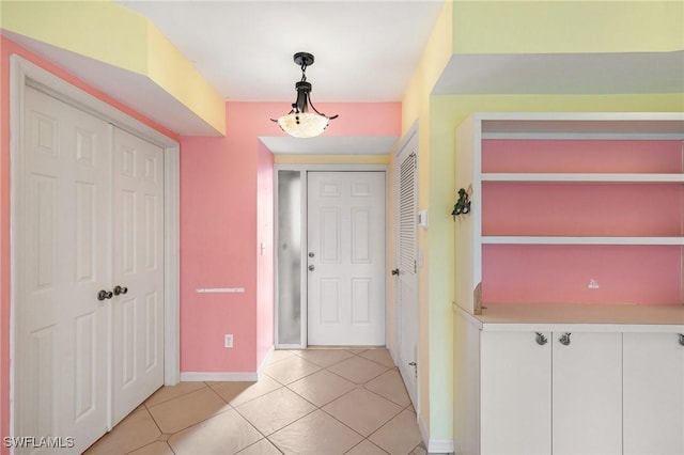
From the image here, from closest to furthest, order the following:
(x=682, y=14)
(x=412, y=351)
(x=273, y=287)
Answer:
(x=682, y=14), (x=412, y=351), (x=273, y=287)

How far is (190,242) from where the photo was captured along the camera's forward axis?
260cm

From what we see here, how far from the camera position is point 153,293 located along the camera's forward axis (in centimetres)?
240

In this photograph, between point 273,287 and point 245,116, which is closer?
point 245,116

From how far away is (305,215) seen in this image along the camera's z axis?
3287 mm

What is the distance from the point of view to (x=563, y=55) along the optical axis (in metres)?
1.36

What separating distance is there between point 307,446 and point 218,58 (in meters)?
2.53

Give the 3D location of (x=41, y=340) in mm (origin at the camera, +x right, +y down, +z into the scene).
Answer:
(-1513, 567, 1483)

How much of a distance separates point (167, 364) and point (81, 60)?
230 centimetres

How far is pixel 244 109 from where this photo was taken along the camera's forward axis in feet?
8.46

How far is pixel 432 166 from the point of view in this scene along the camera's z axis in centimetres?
177

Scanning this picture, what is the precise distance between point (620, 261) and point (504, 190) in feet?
2.62

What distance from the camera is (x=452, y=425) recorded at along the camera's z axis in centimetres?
177

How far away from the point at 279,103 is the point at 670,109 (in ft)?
8.65

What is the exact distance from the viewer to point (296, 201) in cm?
329

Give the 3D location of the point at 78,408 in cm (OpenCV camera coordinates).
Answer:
(-154, 106, 172)

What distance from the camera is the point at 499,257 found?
1797mm

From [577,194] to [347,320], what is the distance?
7.91ft

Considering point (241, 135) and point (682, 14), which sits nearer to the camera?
point (682, 14)

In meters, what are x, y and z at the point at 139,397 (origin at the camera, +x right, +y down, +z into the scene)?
(-1.54, 1.30, 2.24)

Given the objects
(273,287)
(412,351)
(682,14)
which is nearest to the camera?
(682,14)

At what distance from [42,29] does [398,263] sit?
9.19 ft

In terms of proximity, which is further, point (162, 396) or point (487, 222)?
point (162, 396)
